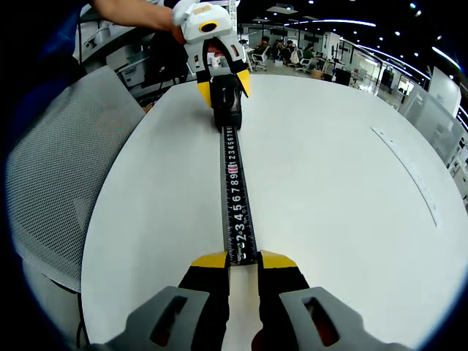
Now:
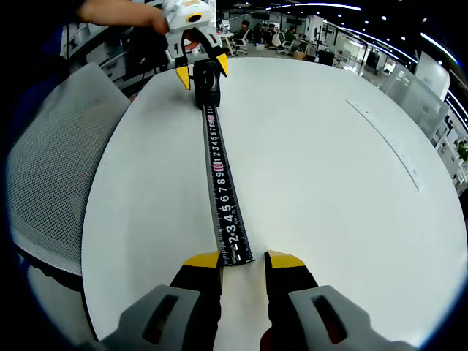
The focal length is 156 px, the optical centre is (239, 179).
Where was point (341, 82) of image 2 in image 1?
[360, 104]
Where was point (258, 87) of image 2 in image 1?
[280, 108]
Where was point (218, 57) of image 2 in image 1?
[239, 73]
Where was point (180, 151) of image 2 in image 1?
[196, 175]
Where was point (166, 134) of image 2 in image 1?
[181, 153]
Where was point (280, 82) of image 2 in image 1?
[302, 103]
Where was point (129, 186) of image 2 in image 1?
[137, 207]
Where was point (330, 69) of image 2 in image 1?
[349, 89]
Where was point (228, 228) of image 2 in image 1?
moved
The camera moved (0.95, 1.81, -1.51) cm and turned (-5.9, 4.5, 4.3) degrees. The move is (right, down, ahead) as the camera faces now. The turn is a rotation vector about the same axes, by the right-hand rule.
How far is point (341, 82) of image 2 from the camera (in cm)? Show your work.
Match in image 1: (360, 104)
Lens distortion: too large to triangulate
Depth ≈ 40.9 cm
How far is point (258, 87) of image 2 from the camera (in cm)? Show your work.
Match in image 1: (280, 108)
Lens distortion: too large to triangulate
Depth ≈ 31.1 cm
